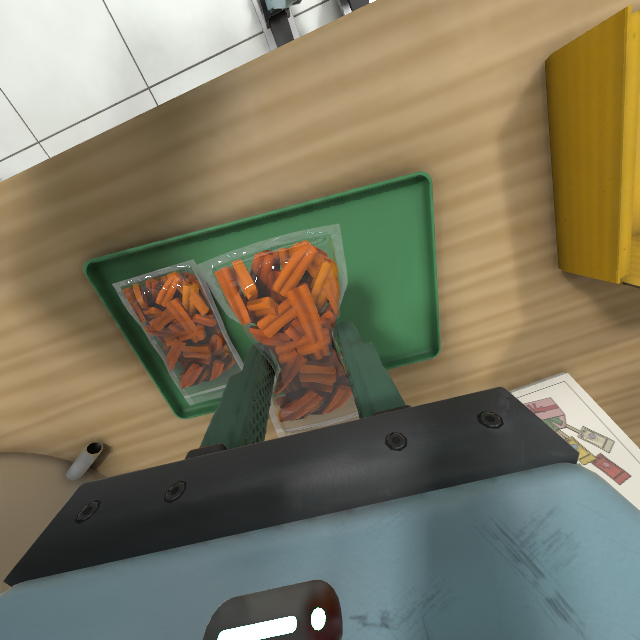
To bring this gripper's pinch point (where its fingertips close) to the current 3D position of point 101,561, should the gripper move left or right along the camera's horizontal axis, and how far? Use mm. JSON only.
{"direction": "left", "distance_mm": 32}

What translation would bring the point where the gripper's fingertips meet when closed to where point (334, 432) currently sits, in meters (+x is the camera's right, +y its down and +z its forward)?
(0.013, 0.011, -0.091)

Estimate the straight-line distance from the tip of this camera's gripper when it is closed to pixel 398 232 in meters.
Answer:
0.133

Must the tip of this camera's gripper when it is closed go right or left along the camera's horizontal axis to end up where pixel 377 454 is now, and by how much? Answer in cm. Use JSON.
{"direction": "right", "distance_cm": 2.1}

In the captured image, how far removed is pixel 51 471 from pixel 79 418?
7.1 centimetres

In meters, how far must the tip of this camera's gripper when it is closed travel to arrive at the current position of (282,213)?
0.112

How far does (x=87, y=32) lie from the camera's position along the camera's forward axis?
2.337ft

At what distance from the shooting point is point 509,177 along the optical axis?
0.677 ft

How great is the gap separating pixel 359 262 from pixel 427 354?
0.121 meters

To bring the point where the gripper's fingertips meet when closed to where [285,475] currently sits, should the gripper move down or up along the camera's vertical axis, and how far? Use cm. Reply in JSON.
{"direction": "down", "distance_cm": 1.7}

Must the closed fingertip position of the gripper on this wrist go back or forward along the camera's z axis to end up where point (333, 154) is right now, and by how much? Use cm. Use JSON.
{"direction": "forward", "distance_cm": 3.9}

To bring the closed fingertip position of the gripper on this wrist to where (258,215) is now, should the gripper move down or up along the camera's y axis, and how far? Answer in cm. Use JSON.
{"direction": "up", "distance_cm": 9.5}

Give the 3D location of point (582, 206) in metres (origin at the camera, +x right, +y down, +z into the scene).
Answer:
(0.203, -0.088, 0.195)

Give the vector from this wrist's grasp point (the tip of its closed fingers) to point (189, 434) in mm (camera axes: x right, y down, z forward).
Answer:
(-140, 115, 137)

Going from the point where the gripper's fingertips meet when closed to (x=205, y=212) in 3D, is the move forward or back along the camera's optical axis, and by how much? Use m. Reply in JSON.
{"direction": "forward", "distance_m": 0.048}

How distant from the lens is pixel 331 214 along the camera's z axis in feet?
0.668

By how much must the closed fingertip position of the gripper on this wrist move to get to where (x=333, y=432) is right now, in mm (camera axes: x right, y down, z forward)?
(12, 11, -91)

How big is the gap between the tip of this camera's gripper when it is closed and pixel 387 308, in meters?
0.118

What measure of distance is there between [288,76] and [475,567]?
0.804 feet

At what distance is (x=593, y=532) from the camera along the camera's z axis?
0.114 ft
